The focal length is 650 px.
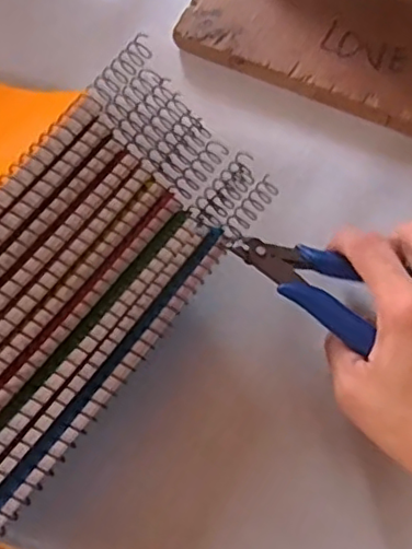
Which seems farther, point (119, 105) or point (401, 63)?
point (401, 63)

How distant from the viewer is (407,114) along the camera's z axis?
1.181 feet

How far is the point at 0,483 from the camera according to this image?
0.888ft

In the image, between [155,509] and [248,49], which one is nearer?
[155,509]

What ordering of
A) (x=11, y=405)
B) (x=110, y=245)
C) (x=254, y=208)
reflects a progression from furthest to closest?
(x=254, y=208) → (x=110, y=245) → (x=11, y=405)

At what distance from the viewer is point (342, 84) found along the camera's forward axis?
37.0 cm

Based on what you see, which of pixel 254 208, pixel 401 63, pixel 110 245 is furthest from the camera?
pixel 401 63

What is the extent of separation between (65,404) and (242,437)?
0.312 ft

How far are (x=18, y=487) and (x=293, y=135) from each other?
24.0 cm

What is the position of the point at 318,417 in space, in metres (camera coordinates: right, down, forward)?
(0.057, 0.071, 0.332)

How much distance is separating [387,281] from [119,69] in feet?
0.520

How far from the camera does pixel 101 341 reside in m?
0.290

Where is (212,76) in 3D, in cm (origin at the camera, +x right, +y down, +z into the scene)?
(0.4, -13.0, 41.6)

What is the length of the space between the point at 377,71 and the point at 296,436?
212mm

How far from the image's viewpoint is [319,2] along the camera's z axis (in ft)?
1.288

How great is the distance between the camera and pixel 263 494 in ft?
1.068

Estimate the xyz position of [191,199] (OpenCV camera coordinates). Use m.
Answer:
(-0.007, -0.037, 0.316)

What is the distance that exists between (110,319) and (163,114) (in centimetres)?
10.3

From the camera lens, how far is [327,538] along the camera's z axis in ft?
1.032

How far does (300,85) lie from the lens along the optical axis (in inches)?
14.93

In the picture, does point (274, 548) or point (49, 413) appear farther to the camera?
point (274, 548)

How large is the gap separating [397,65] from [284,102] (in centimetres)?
7.6

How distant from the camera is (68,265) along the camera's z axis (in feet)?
0.955
